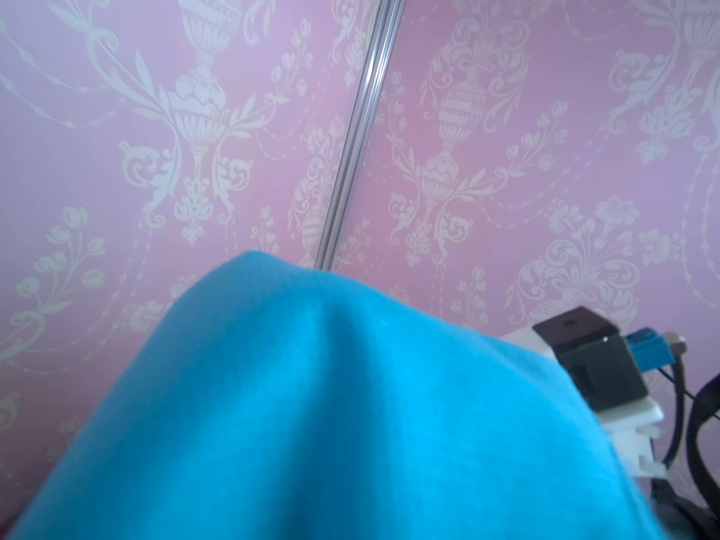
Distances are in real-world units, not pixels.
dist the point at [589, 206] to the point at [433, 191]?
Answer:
Around 25.2 centimeters
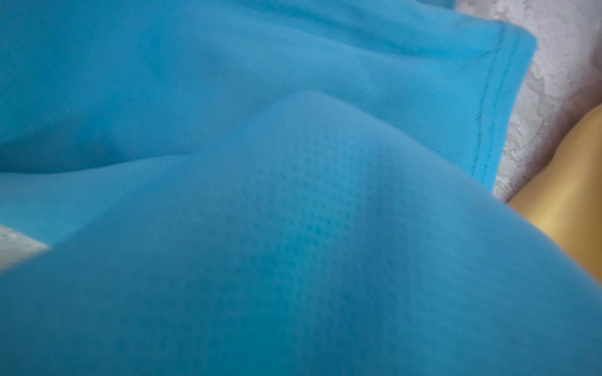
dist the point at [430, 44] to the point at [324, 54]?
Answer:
Around 5.4 centimeters
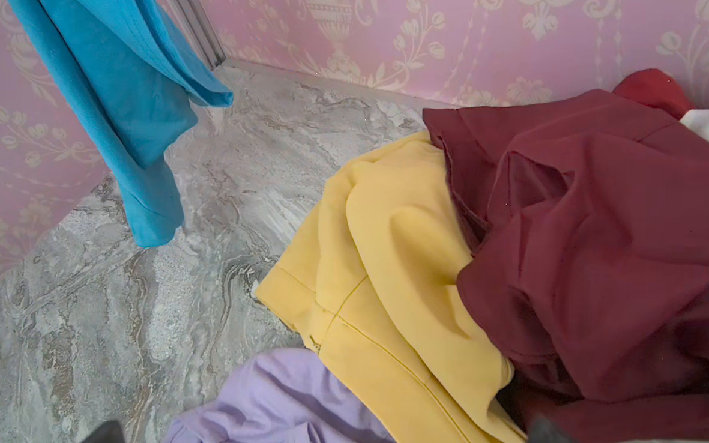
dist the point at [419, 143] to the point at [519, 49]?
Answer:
Around 15.1 centimeters
